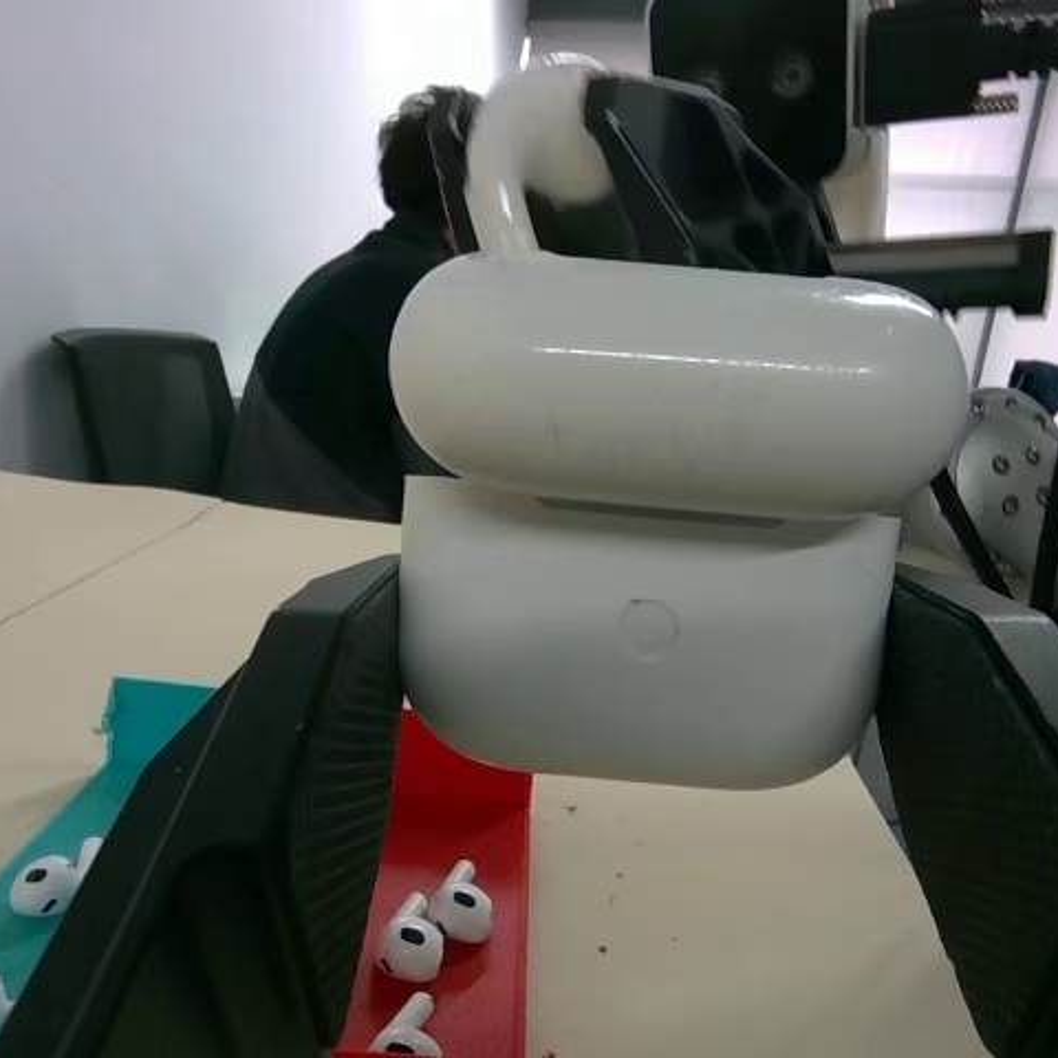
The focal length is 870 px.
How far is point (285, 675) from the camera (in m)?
0.071
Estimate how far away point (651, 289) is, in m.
0.079
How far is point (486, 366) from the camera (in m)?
0.077
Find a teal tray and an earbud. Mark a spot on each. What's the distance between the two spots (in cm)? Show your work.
Teal tray: pixel (1, 942), depth ≈ 23.7 cm
Earbud: pixel (413, 946), depth ≈ 23.9 cm
Gap in the image plane ≈ 11.4 cm
Depth gap = 23.9 - 23.7 = 0.2 cm
Distance = √(gap in the image plane² + depth gap²) = √(11.4² + 0.2²) = 11.4 cm
